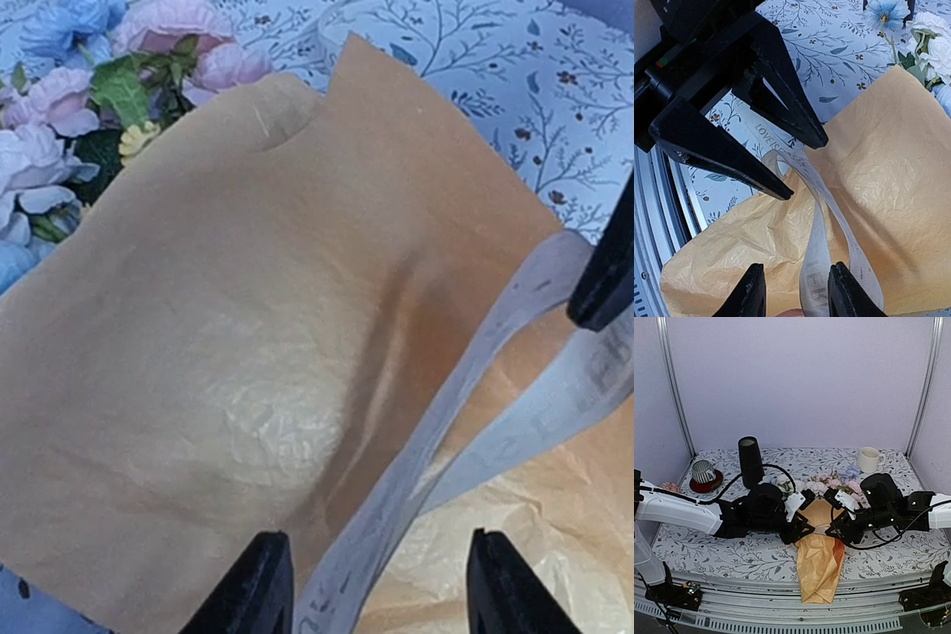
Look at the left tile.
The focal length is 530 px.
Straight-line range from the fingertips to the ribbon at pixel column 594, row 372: 2.4 in.
